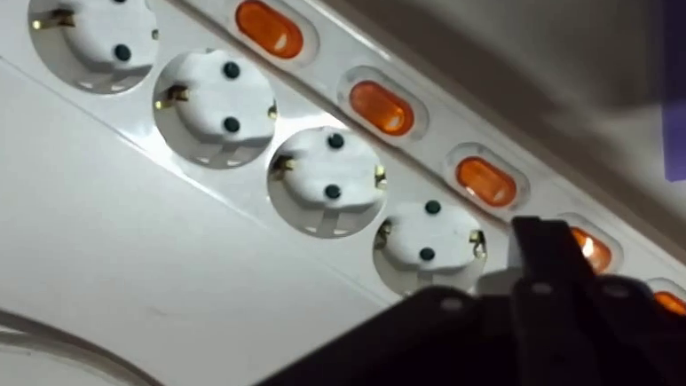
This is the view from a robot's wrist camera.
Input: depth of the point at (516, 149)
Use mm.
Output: Looks like 210 millimeters.
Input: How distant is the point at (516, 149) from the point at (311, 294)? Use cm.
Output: About 11.4 centimeters apart.
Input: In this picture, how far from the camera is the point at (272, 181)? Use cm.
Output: About 22.4 centimeters.
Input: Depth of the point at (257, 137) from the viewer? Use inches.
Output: Depth: 9.2 inches.
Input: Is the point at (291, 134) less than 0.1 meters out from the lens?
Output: No
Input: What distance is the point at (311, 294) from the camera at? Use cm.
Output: Estimated at 28.0 centimeters.
